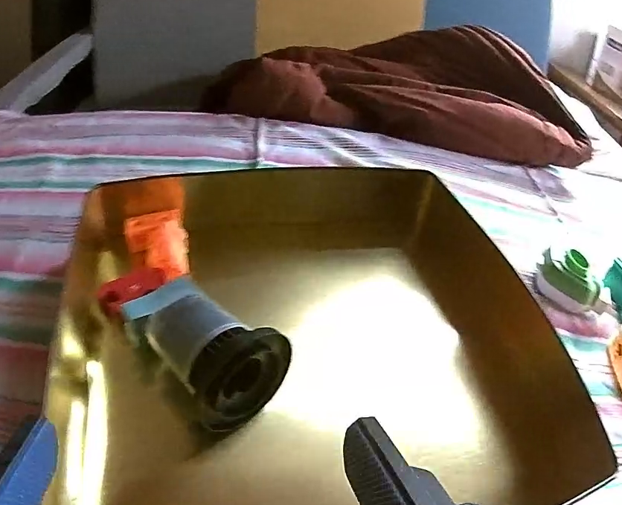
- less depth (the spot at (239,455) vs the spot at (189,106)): spot at (239,455)
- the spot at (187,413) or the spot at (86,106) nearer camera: spot at (187,413)
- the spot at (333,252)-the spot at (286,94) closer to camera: spot at (333,252)
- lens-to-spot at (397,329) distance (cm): 30
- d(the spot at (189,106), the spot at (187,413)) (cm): 90
